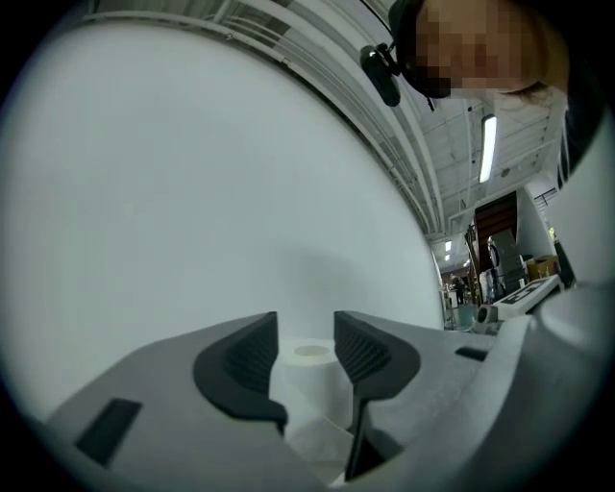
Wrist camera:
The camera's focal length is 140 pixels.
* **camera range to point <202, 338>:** 6.1 centimeters.
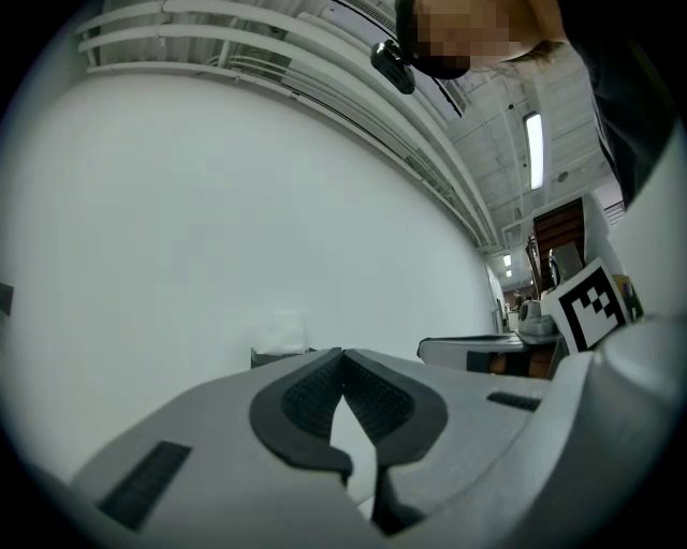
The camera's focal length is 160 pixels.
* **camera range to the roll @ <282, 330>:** 38.3 centimeters.
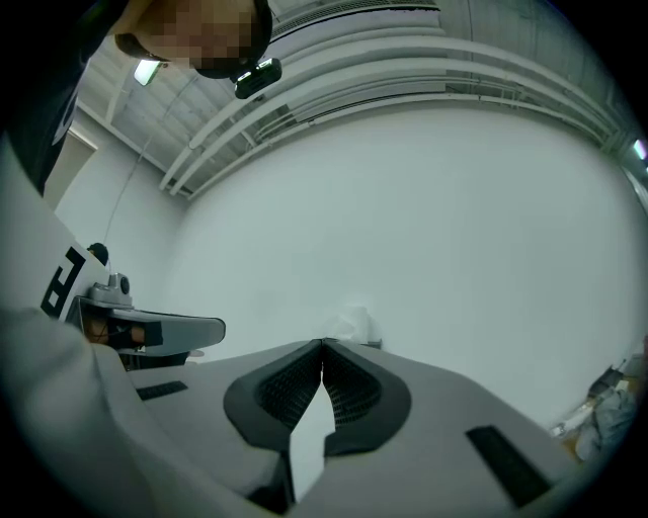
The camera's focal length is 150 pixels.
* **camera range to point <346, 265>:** 51.9 centimeters.
